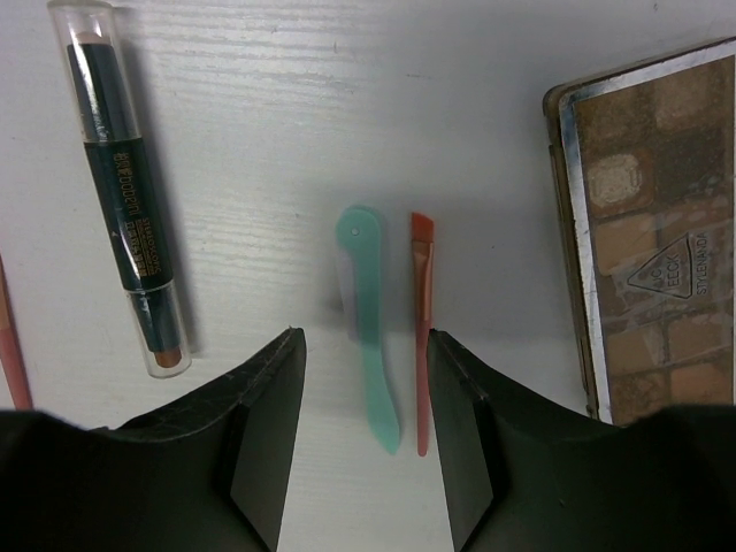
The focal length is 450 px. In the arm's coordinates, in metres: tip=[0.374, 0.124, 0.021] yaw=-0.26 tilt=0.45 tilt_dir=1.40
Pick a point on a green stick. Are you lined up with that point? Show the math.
Green stick: at (370, 328)
Spot straight below the gripper: (367, 309)
Gap right in the picture: about 0.001 m
Gap up in the picture: about -0.009 m
Picture right, in the arm's axes = (cos(yaw), sin(yaw)) = (cos(-0.26), sin(-0.26)) = (0.966, -0.257)
Picture up, in the arm's axes = (-sin(yaw), cos(yaw)) = (0.257, 0.966)
Move = gap right * picture right + gap up * picture up = 0.001 * (0.966, -0.257) + (-0.009) * (0.257, 0.966) = (-0.001, -0.009) m
New position = tip + move = (0.374, 0.124) + (-0.001, -0.009) = (0.373, 0.115) m
Length of the move = sqrt((-0.001)^2 + (-0.009)^2) = 0.009 m
Lined up (within 0.02 m)? 0.009 < 0.02, so yes
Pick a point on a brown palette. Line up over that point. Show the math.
Brown palette: at (650, 230)
Spot straight below the gripper: (367, 309)
Gap right in the picture: about 0.091 m
Gap up in the picture: about 0.032 m
Picture right, in the arm's axes = (cos(yaw), sin(yaw)) = (cos(-0.26), sin(-0.26)) = (0.966, -0.257)
Picture up, in the arm's axes = (-sin(yaw), cos(yaw)) = (0.257, 0.966)
Move = gap right * picture right + gap up * picture up = 0.091 * (0.966, -0.257) + 0.032 * (0.257, 0.966) = (0.096, 0.008) m
New position = tip + move = (0.374, 0.124) + (0.096, 0.008) = (0.470, 0.132) m
Length of the move = sqrt(0.096^2 + 0.008^2) = 0.096 m
Lined up already (within 0.02 m)? 0.096 >= 0.02, so no
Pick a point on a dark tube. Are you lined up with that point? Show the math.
Dark tube: at (127, 190)
Spot straight below the gripper: (367, 309)
Gap right in the picture: about -0.074 m
Gap up in the picture: about 0.048 m
Picture right, in the arm's axes = (cos(yaw), sin(yaw)) = (cos(-0.26), sin(-0.26)) = (0.966, -0.257)
Picture up, in the arm's axes = (-sin(yaw), cos(yaw)) = (0.257, 0.966)
Move = gap right * picture right + gap up * picture up = -0.074 * (0.966, -0.257) + 0.048 * (0.257, 0.966) = (-0.059, 0.065) m
New position = tip + move = (0.374, 0.124) + (-0.059, 0.065) = (0.315, 0.189) m
Length of the move = sqrt((-0.059)^2 + 0.065^2) = 0.088 m
Lined up (within 0.02 m)? 0.088 >= 0.02, so no
